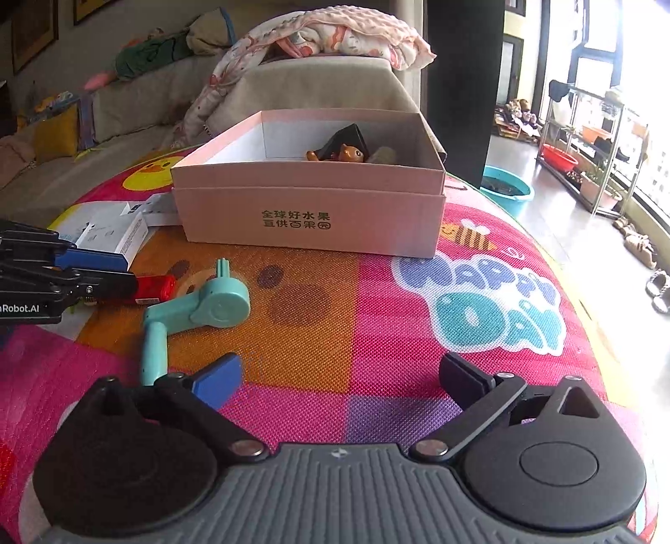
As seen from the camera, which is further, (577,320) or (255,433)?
(577,320)

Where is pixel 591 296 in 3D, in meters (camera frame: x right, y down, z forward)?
(1.021, 0.059, 0.961)

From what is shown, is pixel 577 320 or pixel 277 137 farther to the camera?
pixel 277 137

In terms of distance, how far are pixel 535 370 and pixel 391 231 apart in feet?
0.42

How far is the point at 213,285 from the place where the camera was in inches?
6.26

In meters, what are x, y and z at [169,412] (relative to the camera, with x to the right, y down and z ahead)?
(-0.047, 0.036, 0.073)

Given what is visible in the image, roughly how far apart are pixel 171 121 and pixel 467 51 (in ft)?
3.33

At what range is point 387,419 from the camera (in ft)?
0.44

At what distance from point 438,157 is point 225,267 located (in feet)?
0.51

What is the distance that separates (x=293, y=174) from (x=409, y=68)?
0.56m

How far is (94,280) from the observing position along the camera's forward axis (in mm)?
148

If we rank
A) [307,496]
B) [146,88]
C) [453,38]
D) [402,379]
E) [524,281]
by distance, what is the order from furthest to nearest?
[146,88] > [453,38] > [524,281] > [402,379] > [307,496]

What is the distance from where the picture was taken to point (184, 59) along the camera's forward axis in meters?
0.86

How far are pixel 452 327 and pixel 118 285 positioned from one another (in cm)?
21.0

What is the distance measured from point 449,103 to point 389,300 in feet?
2.98

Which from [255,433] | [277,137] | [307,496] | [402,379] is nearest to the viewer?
[307,496]

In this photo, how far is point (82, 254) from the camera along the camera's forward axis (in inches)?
6.08

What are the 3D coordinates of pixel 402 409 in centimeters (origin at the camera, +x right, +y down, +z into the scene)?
(3.0, 6.0, 13.8)

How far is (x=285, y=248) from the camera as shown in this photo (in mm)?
231

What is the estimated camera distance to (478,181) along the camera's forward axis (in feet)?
3.46

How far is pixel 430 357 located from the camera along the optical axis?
0.16 m

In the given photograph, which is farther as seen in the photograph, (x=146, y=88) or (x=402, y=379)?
(x=146, y=88)

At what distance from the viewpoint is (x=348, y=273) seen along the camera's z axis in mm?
210
